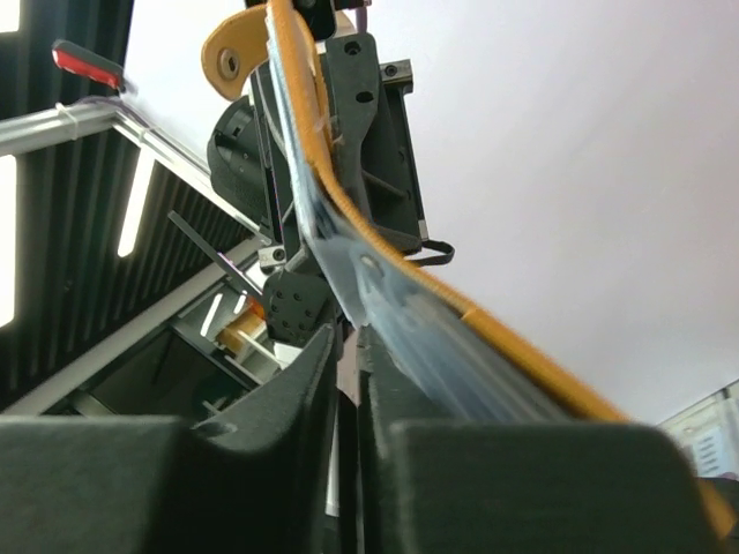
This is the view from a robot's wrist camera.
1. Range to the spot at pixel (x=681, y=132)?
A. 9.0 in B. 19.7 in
B
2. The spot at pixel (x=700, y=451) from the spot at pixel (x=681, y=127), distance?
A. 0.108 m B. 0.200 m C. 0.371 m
C
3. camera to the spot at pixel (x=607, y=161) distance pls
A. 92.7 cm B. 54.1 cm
B
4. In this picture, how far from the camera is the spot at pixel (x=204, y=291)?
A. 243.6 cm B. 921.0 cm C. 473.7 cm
C
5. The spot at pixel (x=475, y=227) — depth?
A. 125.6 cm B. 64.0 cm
B
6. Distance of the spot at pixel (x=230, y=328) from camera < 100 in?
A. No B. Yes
A
